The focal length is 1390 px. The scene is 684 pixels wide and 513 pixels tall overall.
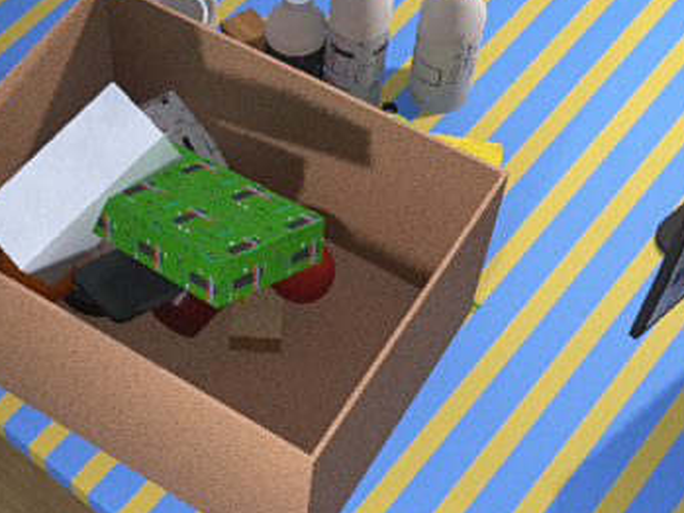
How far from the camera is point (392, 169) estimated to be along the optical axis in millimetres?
1195

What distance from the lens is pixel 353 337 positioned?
128.1 centimetres

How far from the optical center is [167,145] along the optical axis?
106.9 cm

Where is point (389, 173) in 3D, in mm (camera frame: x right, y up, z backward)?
(40, 72, -1202)

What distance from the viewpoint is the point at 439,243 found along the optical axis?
4.072ft

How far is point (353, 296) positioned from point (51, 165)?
363mm

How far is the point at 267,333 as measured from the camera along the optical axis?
1.244 m

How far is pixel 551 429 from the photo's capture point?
1248 millimetres

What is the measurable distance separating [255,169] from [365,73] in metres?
0.154

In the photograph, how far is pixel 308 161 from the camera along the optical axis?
4.114ft

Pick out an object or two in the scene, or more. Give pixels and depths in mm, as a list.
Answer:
- box [212, 230]: 1028 mm
- bottle [296, 30]: 1335 mm

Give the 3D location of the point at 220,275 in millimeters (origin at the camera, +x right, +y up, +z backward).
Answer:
(-87, -13, -993)

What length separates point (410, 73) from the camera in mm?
1424
